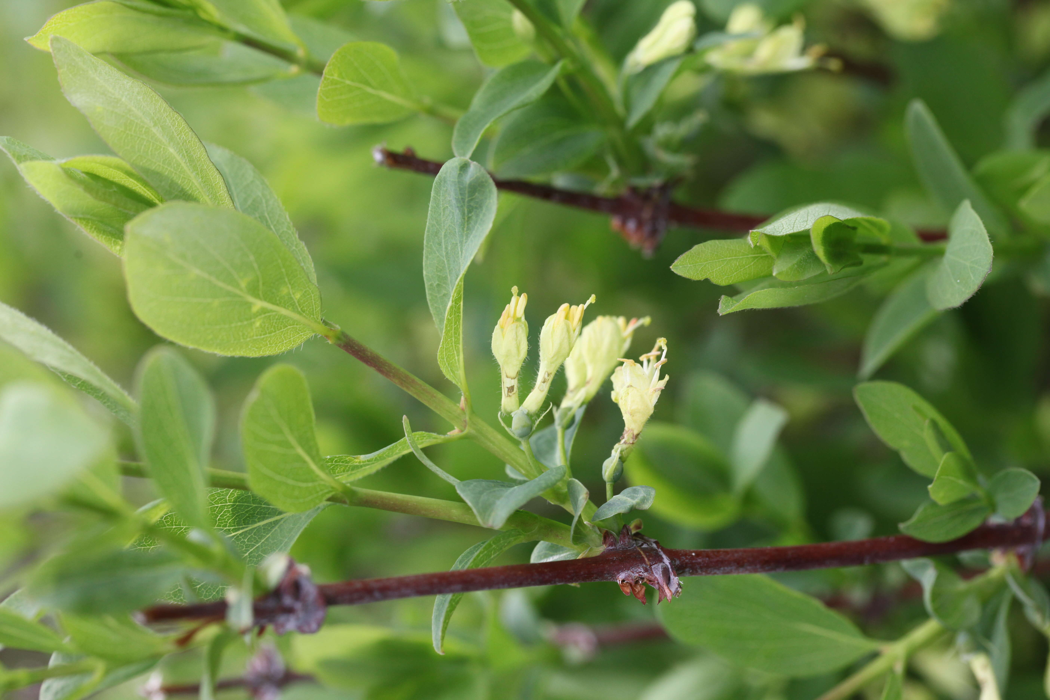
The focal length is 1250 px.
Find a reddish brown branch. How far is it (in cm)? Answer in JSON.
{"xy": [633, 559], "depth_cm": 13.7}
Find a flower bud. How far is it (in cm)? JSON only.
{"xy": [510, 347], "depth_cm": 14.6}
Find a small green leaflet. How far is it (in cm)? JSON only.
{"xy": [455, 251], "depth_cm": 14.5}
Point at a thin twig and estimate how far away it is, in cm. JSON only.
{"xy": [624, 209], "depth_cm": 18.7}
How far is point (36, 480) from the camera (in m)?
0.103
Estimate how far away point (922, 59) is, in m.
0.250
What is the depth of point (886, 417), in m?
0.161
